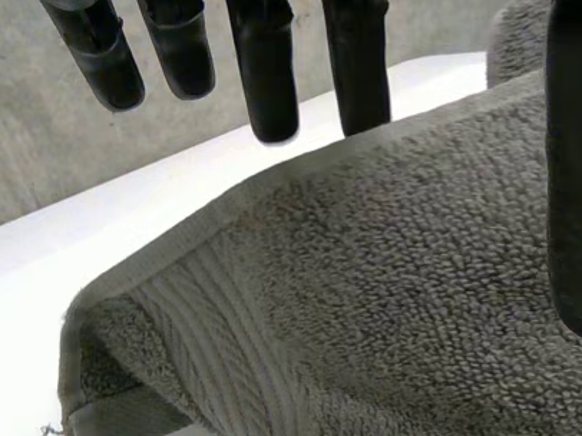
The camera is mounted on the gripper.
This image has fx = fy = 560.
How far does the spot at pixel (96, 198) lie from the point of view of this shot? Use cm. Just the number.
59.5

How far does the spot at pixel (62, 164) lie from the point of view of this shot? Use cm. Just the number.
62.5

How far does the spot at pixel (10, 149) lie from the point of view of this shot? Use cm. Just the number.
59.3

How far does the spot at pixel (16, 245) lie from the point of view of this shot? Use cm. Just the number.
51.4

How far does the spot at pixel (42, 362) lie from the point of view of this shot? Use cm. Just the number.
29.2

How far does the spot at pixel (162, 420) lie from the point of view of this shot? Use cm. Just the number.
19.5

